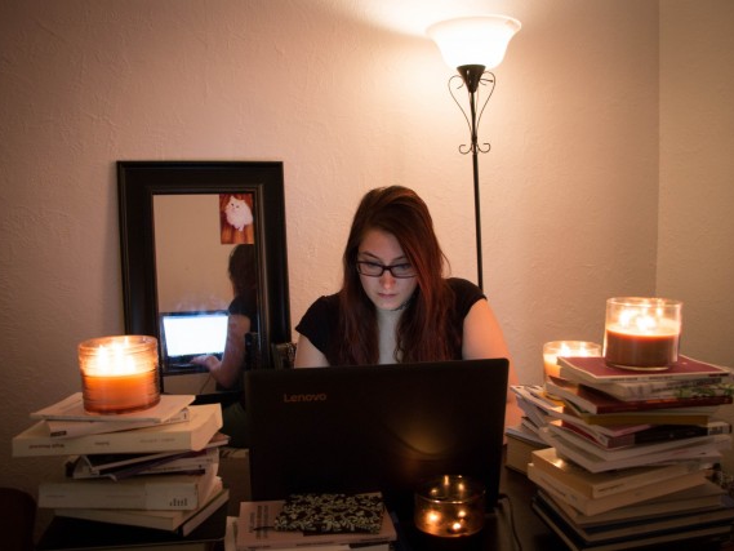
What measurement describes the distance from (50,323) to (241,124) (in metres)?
0.98

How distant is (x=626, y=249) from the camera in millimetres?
2734

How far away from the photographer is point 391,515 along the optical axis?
1037 millimetres

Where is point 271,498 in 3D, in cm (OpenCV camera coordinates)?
(-16, 37, 105)

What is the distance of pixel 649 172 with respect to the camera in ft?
8.91

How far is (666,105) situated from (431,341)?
168 cm

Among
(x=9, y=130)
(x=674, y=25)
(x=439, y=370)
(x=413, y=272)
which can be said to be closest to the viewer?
(x=439, y=370)

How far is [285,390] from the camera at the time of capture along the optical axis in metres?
1.00

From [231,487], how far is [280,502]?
0.97 feet

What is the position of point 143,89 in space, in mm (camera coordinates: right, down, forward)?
(-787, -655, 2238)

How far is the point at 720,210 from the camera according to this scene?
2.40m

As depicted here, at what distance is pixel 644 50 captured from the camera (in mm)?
2669

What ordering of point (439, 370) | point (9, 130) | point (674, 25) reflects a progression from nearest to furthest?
point (439, 370) → point (9, 130) → point (674, 25)

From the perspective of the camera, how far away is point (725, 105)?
2.34m

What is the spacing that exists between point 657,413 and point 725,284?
1677 mm

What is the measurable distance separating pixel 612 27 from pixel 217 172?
1745 millimetres

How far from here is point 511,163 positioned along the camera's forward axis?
259cm

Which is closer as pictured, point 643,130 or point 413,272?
point 413,272

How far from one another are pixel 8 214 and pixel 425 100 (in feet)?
5.13

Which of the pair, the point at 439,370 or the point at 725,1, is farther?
the point at 725,1

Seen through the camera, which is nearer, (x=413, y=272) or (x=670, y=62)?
(x=413, y=272)

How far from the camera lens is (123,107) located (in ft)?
7.30

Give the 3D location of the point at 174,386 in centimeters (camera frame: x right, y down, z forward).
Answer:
(-70, 40, 230)
